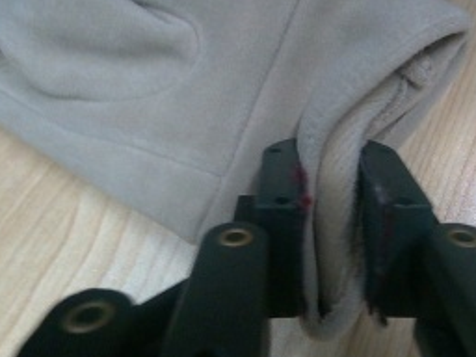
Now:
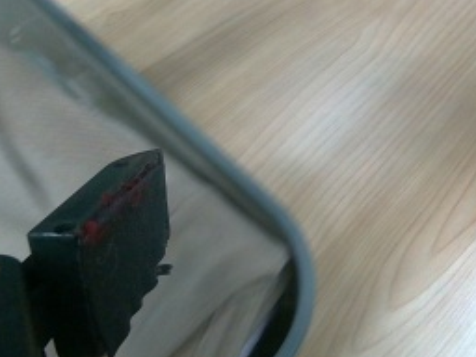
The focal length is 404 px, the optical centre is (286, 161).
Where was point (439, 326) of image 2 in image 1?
out of view
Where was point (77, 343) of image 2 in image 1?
on the gripper
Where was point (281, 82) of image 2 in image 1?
out of view
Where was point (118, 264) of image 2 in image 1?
on the gripper
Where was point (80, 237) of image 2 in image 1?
on the gripper
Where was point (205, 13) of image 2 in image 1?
out of view
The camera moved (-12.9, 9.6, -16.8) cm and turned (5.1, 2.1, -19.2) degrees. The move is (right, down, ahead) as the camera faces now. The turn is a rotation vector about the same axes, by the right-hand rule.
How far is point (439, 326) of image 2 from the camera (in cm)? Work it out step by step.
Match in image 1: out of view, so can't triangulate
Depth by eye ≈ 19.9 cm
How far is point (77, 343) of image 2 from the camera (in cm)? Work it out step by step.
Match in image 1: it moves with the camera, so can't triangulate
Depth by eye ≈ 6.8 cm
